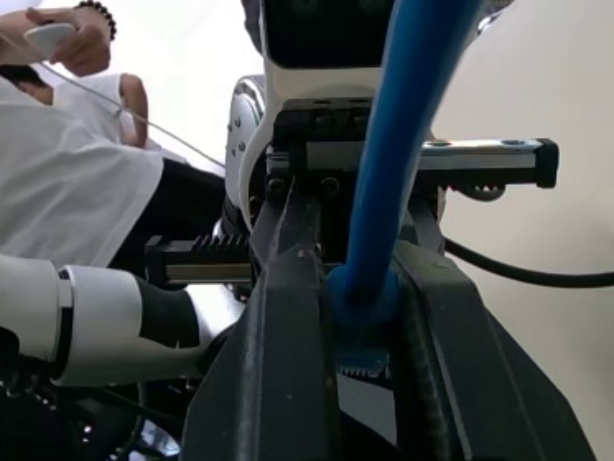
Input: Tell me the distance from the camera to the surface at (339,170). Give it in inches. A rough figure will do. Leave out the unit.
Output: 6
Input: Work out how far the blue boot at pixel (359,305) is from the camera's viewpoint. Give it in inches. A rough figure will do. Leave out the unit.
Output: 3
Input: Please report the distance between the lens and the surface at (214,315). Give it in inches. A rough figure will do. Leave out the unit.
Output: 15
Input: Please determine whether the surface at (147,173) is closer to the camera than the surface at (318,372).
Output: no
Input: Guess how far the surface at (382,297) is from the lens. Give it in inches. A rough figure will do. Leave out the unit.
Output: 3
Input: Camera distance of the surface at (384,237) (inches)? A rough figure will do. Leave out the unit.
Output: 3
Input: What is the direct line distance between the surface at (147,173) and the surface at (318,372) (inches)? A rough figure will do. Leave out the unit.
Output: 37
